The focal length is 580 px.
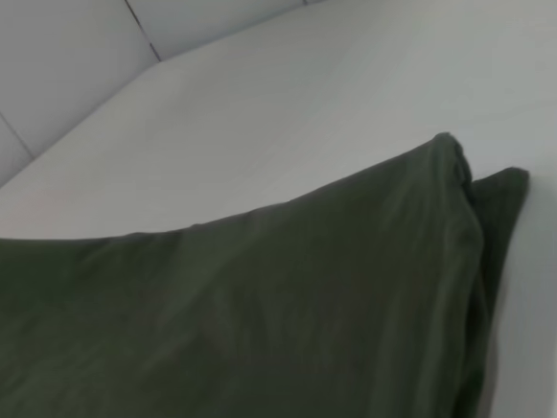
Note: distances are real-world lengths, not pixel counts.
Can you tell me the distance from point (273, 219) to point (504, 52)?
25.6cm

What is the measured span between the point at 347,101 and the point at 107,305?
0.968 ft

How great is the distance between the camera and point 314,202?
38.6 centimetres

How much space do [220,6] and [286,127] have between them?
2.011 feet

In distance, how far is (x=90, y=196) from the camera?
685 millimetres

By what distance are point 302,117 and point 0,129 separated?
614 millimetres

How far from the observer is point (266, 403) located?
0.267m

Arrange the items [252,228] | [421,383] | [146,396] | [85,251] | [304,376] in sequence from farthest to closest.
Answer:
[85,251] → [252,228] → [146,396] → [304,376] → [421,383]

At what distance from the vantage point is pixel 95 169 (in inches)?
30.61

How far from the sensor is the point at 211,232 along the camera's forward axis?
0.449 meters

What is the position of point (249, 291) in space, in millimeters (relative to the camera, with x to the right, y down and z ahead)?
(-17, 49, 344)

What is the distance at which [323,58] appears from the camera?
2.400ft

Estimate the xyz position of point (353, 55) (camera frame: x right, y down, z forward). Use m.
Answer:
(0.088, -0.181, 0.686)

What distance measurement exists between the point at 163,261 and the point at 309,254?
0.475 feet

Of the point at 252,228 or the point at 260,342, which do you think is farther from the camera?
the point at 252,228

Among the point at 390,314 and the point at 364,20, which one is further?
the point at 364,20

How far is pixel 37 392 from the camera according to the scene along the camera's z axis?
1.211ft

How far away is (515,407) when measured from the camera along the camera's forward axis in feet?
0.695

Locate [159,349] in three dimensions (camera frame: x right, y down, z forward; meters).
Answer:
(-0.070, 0.083, 0.345)

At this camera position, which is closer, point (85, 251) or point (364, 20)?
point (85, 251)

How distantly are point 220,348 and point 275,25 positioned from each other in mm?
825

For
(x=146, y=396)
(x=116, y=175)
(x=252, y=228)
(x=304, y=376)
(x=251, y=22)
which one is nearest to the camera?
(x=304, y=376)

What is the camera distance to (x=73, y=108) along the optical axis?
108.5 centimetres
